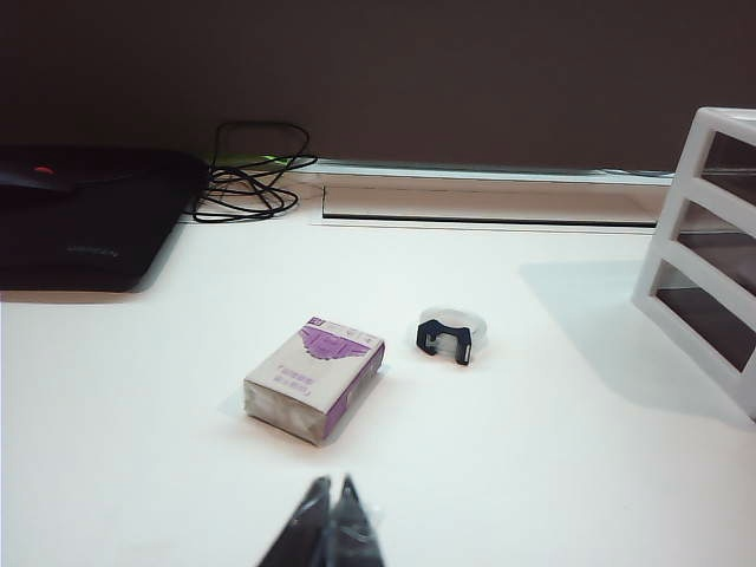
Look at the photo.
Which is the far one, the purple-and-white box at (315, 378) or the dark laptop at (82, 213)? the dark laptop
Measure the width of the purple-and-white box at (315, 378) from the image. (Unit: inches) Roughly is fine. 2 in
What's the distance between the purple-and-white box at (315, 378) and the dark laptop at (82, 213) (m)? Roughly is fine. 0.30 m
